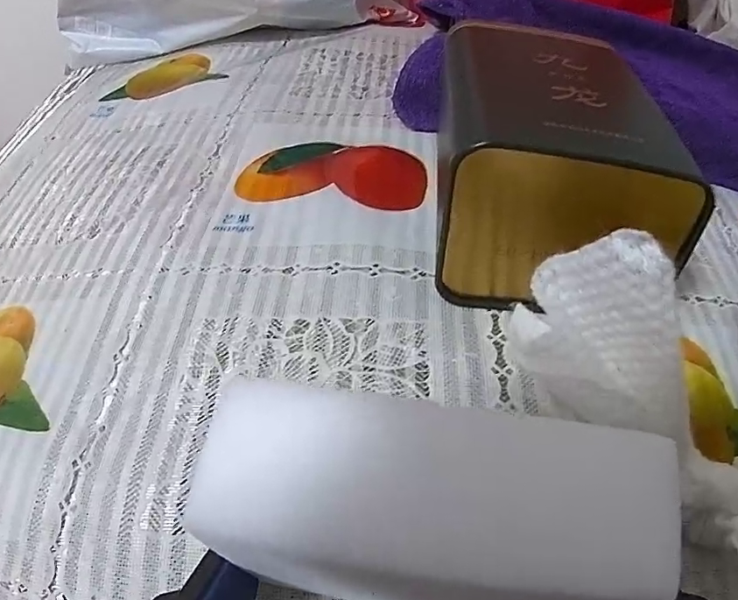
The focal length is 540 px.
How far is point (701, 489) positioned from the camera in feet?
0.332

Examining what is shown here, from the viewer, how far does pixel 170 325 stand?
0.174m

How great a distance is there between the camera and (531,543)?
0.074m

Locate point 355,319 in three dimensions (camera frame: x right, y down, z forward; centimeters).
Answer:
(-0.4, 0.6, 17.4)

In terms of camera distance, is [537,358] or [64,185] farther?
[64,185]

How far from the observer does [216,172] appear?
0.237 metres

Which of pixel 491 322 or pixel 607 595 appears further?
pixel 491 322

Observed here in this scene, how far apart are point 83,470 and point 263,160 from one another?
0.158m

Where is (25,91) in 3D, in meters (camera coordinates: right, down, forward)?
(-0.415, -0.270, 0.521)

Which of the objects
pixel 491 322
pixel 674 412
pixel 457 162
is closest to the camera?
pixel 674 412

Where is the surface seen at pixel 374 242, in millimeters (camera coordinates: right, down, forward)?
(2, -22, 200)

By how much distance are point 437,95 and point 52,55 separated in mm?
502

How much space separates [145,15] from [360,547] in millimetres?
395

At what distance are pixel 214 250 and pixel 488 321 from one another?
105 millimetres

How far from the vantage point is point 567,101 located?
0.154 m

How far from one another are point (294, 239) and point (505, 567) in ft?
0.499

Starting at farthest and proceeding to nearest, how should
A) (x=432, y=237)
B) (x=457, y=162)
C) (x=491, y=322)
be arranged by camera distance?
1. (x=432, y=237)
2. (x=491, y=322)
3. (x=457, y=162)

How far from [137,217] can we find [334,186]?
0.086m

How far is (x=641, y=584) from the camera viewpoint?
68mm

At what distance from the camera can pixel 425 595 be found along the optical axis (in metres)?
0.081

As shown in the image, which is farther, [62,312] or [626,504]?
[62,312]

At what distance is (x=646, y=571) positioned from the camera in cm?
6.9

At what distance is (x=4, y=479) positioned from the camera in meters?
0.132
